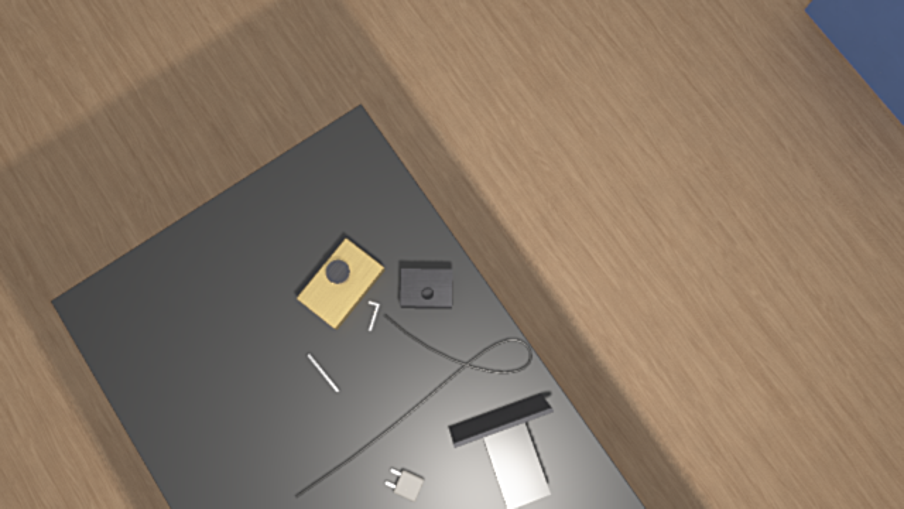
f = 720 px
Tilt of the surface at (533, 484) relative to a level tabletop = 0°
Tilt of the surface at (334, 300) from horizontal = 0°
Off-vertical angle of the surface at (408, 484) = 89°
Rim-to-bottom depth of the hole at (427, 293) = 17 mm
